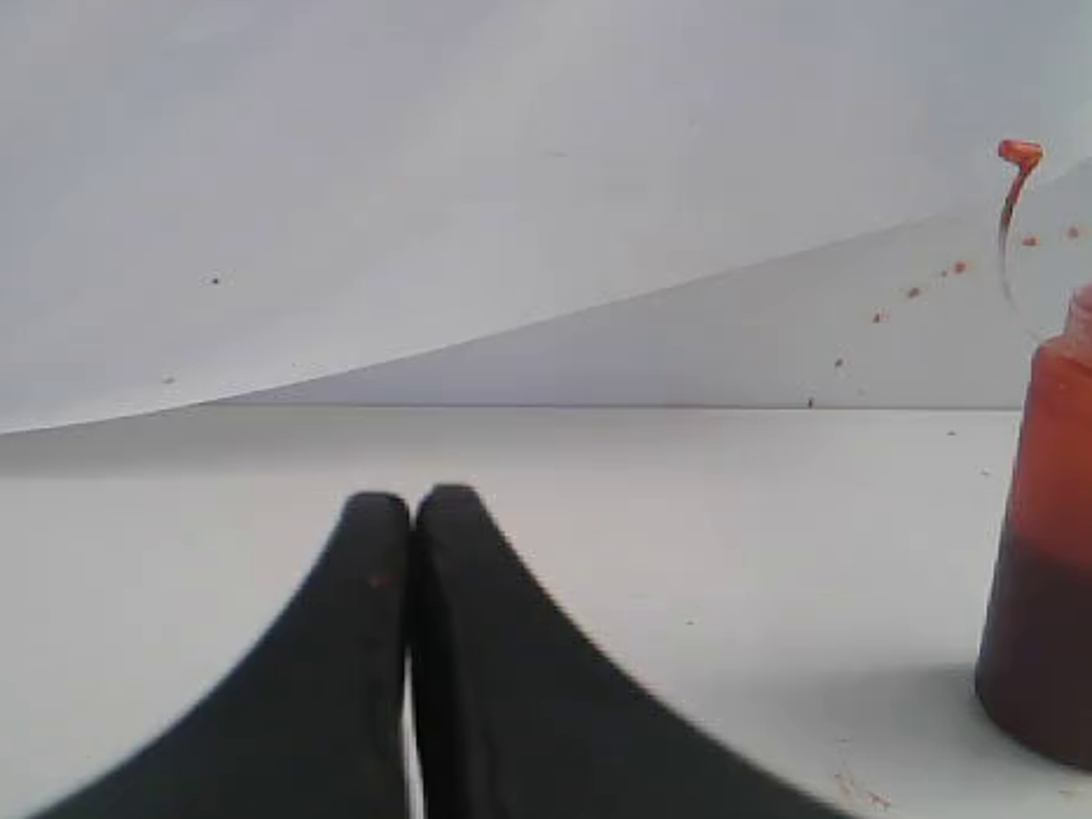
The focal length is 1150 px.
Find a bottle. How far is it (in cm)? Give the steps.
Position in the image: (1067, 642)
Edges: (1063, 328), (1063, 761)
Size in the image = 761 - 328 = 433 px
Real size ~ 15.8 cm
Distance from the camera = focal length * real size / size in the image = 1150 * 15.8 / 433 = 42.0 cm
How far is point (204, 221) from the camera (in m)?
0.621
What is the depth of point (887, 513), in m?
0.598
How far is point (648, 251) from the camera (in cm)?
61.4
